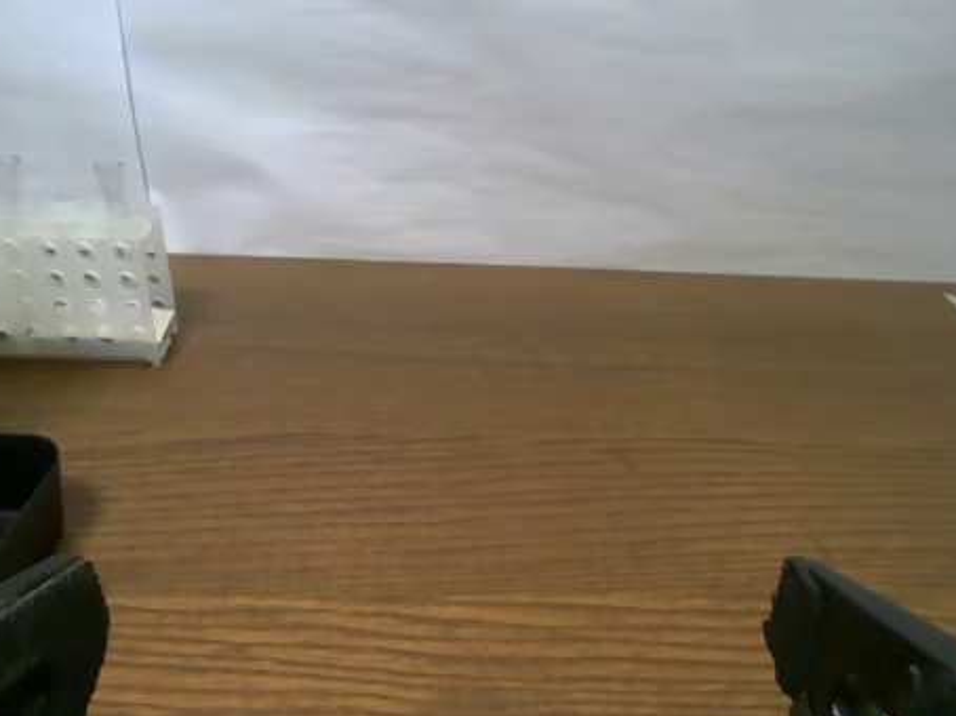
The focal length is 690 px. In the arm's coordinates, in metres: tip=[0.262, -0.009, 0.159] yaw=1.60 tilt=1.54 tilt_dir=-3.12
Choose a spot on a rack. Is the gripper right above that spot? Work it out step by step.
Rack: at (5, 285)
Where the gripper would land: below the image
Gap right in the image ≈ -0.269 m
Gap up in the image ≈ 0.325 m
Image right, in the arm's axes = (cos(yaw), sin(yaw)) = (cos(1.60), sin(1.60)) = (-0.029, 1.000)
Image up, in the arm's axes = (-sin(yaw), cos(yaw)) = (-1.000, -0.029)
Move = gap right × image right + gap up × image up = -0.269 × (-0.029, 1.000) + 0.325 × (-1.000, -0.029) = (-0.317, -0.278) m
Target = tip + move = (0.262, -0.009) + (-0.317, -0.278) = (-0.055, -0.287) m
Length of the move = √((-0.317)² + (-0.278)²) = 0.422 m
Lined up (within 0.02 m)? 0.422 ≥ 0.02, so no
